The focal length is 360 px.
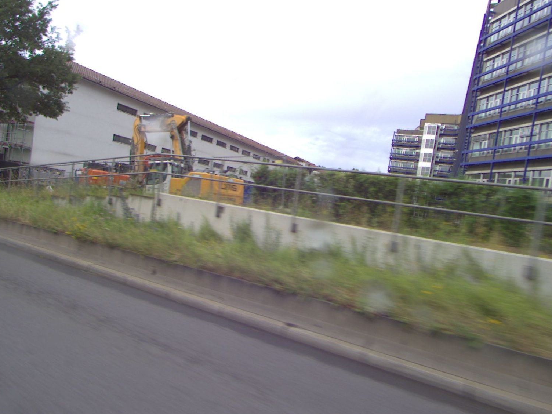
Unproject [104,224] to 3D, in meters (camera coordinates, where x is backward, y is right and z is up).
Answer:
(-8.05, -3.91, -0.38)

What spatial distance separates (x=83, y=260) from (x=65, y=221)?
81.8 inches

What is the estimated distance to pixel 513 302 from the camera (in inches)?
192

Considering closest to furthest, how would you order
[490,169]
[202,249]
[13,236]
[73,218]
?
1. [202,249]
2. [73,218]
3. [13,236]
4. [490,169]

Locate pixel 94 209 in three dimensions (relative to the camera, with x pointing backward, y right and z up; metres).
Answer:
(-9.97, -5.10, -0.05)

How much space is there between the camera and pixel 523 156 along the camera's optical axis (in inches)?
1271

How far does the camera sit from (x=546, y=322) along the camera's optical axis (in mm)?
4734

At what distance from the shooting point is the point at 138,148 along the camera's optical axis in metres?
21.6

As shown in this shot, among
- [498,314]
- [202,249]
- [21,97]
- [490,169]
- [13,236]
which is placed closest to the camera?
[498,314]

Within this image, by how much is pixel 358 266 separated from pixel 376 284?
70 cm

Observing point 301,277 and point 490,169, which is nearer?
point 301,277

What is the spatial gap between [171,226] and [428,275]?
5.44m

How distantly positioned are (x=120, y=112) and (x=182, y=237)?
36.9 m

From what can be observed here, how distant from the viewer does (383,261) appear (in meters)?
6.61

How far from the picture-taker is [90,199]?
10047 mm

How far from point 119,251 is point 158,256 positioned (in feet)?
3.91

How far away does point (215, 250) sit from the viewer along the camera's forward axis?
23.0 ft

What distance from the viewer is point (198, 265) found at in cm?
625

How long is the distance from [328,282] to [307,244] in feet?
6.43

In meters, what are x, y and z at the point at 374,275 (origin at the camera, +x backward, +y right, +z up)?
(-5.63, 1.51, -1.02)

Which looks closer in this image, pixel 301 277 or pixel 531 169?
pixel 301 277

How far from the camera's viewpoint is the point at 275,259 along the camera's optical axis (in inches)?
260

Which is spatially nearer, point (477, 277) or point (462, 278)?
point (462, 278)
